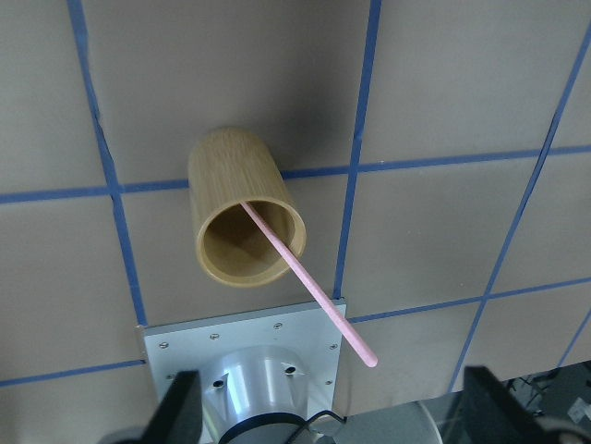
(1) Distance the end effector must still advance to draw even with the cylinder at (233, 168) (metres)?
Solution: 0.18 metres
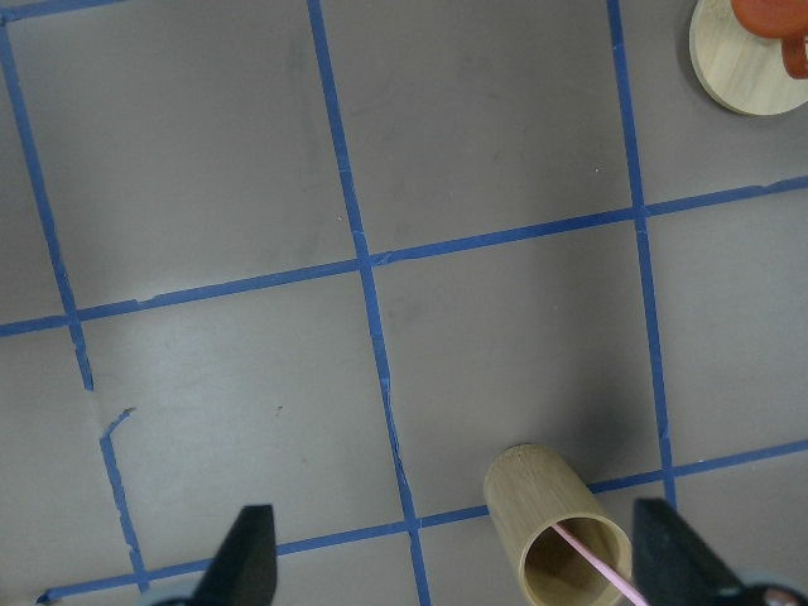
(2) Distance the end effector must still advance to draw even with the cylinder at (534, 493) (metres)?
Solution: 0.27 metres
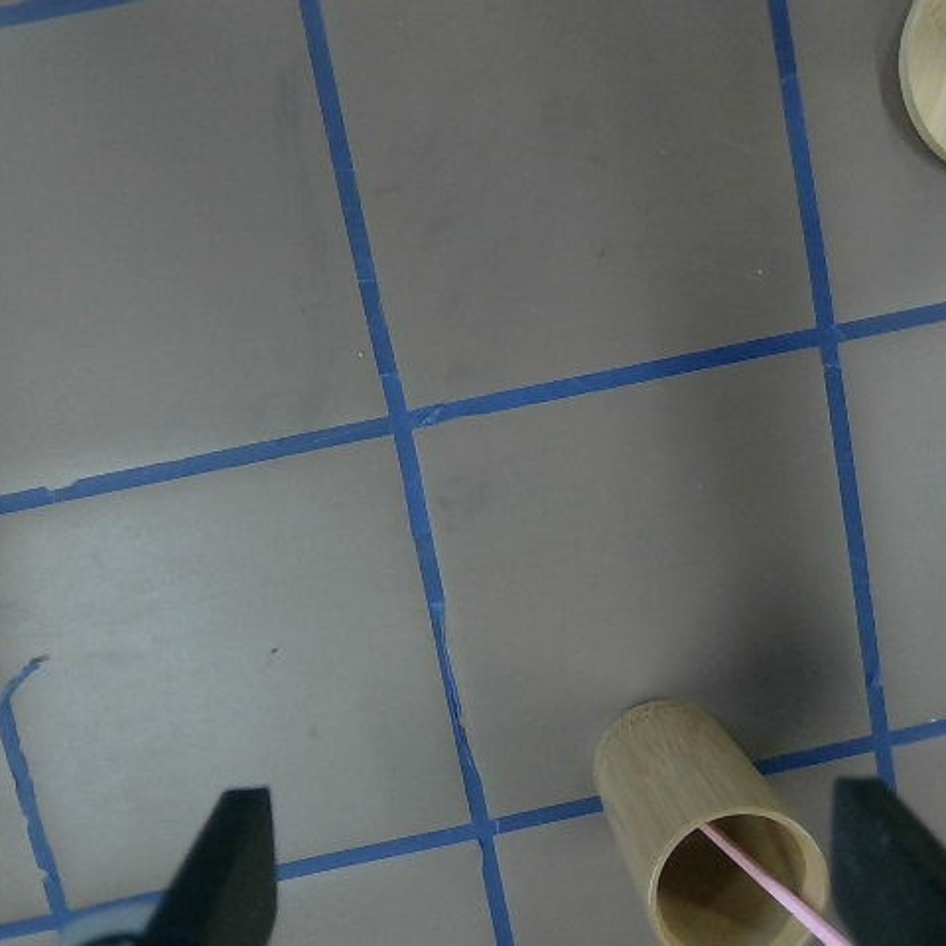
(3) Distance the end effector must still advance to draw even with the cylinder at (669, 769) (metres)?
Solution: 0.28 metres
